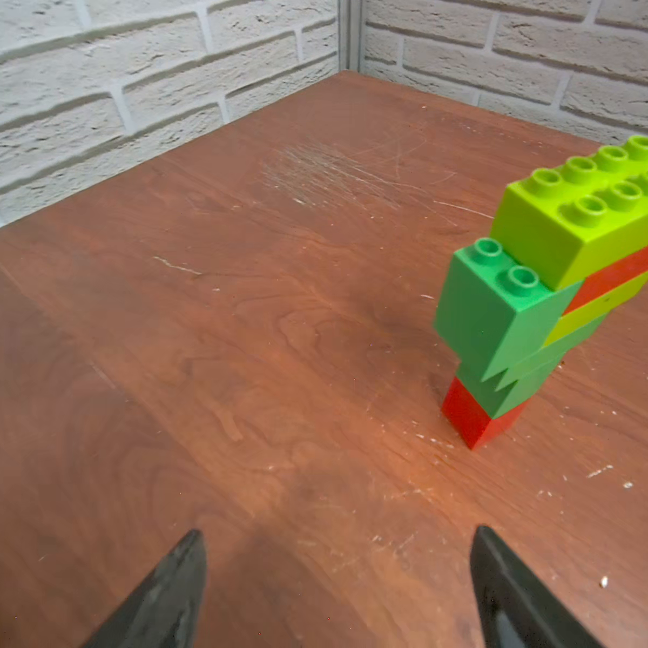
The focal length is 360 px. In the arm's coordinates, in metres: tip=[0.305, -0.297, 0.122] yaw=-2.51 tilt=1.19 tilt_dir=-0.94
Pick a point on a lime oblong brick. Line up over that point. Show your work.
Lime oblong brick: at (599, 206)
Going straight down, the gripper lands at: (346, 602)
Gap right in the image ≈ 0.080 m
Gap up in the image ≈ 0.075 m
Image right, in the arm's axes = (cos(yaw), sin(yaw)) = (cos(-2.51), sin(-2.51)) = (-0.807, -0.590)
Image up, in the arm's axes = (-sin(yaw), cos(yaw)) = (0.590, -0.807)
Move = gap right · image right + gap up · image up = 0.080 · (-0.807, -0.590) + 0.075 · (0.590, -0.807) = (-0.020, -0.108) m
Goal = tip + move = (0.305, -0.297) + (-0.020, -0.108) = (0.285, -0.405) m
Distance to move = √((-0.020)² + (-0.108)²) = 0.110 m
Lined up already (within 0.02 m)? 0.110 ≥ 0.02, so no
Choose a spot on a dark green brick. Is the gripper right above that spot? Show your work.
Dark green brick: at (493, 303)
Going straight down, the gripper lands at: (346, 602)
Gap right in the image ≈ 0.054 m
Gap up in the image ≈ 0.065 m
Image right, in the arm's axes = (cos(yaw), sin(yaw)) = (cos(-2.51), sin(-2.51)) = (-0.807, -0.590)
Image up, in the arm's axes = (-sin(yaw), cos(yaw)) = (0.590, -0.807)
Move = gap right · image right + gap up · image up = 0.054 · (-0.807, -0.590) + 0.065 · (0.590, -0.807) = (-0.005, -0.084) m
Goal = tip + move = (0.305, -0.297) + (-0.005, -0.084) = (0.300, -0.381) m
Distance to move = √((-0.005)² + (-0.084)²) = 0.084 m
Lined up (within 0.02 m)? 0.084 ≥ 0.02, so no
